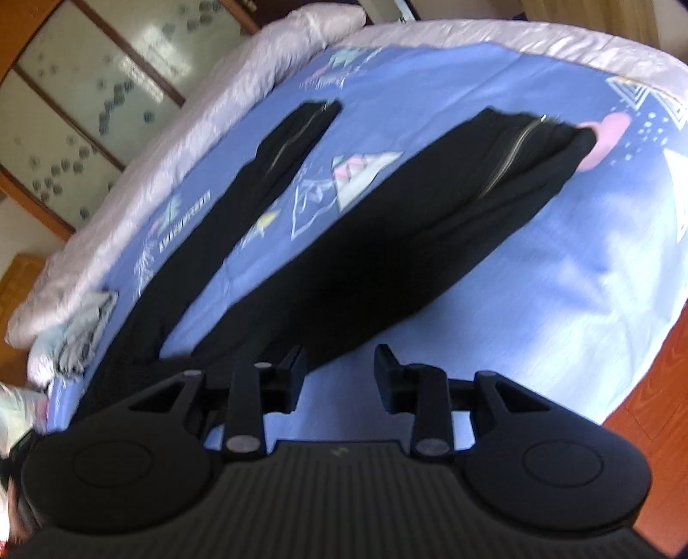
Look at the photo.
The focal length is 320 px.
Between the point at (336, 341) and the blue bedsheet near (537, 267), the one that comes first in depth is the blue bedsheet near (537, 267).
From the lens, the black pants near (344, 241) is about 0.303 m away.
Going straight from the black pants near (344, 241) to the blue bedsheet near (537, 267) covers 0.174 m.
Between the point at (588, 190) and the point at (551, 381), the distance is 0.150 m.
